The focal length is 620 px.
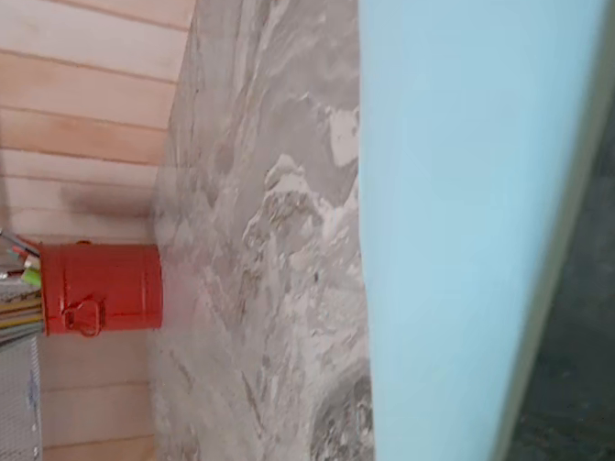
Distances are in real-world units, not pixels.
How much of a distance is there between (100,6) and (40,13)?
4.5 centimetres

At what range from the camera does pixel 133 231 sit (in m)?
0.826

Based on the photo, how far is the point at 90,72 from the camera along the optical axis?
59.2 cm

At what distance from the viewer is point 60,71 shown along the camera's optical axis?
588mm

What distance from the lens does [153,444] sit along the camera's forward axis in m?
0.864

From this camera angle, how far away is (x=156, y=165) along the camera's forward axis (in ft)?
2.367

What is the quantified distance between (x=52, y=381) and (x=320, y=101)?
0.716 m

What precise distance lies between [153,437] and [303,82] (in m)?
0.685

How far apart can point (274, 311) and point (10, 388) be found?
563 mm

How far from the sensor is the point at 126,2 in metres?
0.531

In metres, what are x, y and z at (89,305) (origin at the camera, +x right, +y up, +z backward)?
(-0.221, -0.078, -0.676)

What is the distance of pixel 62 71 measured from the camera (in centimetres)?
58.9

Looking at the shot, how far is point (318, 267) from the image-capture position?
0.922 ft

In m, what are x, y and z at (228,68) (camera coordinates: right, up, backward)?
(-0.046, 0.092, -0.423)

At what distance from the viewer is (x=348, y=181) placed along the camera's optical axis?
0.250 metres

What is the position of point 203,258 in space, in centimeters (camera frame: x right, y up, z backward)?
(-7.7, -2.4, -49.9)
